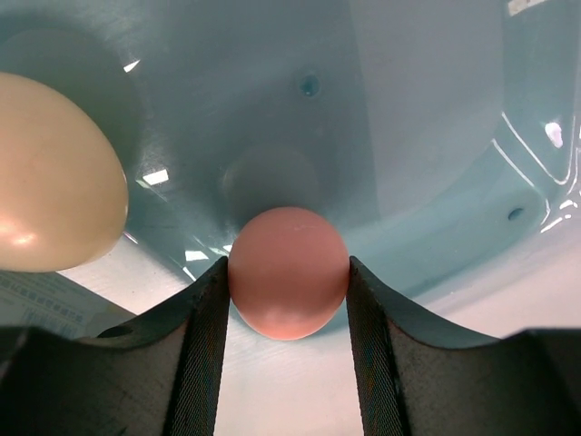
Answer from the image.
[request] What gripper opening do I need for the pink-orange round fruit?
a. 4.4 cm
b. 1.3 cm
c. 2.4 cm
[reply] a. 4.4 cm
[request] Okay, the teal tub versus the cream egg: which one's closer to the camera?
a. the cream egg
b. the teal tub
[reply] a. the cream egg
